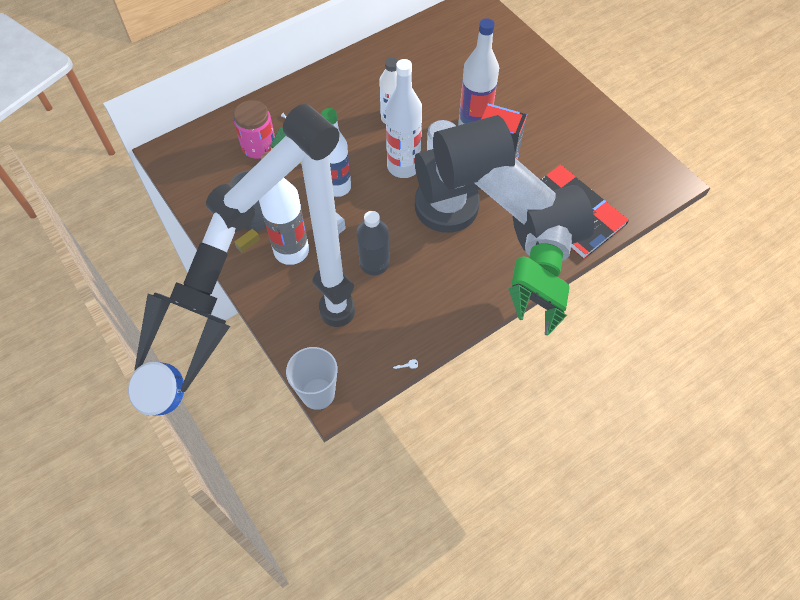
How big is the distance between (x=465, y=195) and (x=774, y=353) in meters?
1.474

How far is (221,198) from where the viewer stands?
1.174m

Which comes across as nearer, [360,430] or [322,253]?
[322,253]

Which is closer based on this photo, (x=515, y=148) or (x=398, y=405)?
(x=515, y=148)

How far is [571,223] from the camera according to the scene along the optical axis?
4.398ft

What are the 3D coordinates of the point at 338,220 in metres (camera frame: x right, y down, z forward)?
(-0.131, -0.170, 1.559)

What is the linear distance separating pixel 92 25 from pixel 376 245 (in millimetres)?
2459

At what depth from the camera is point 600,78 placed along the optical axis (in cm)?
304.8

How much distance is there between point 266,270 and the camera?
5.054 feet

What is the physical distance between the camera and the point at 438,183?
145.8 cm

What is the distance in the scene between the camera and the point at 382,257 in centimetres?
148.4

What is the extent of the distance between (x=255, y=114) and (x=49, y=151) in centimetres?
165.1

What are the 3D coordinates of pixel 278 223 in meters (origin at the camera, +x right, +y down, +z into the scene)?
(-0.236, -0.148, 1.415)

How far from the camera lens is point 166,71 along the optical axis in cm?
307.1

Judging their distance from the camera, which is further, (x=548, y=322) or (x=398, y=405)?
(x=398, y=405)

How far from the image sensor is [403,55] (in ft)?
6.069

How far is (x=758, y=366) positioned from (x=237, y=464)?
5.638ft
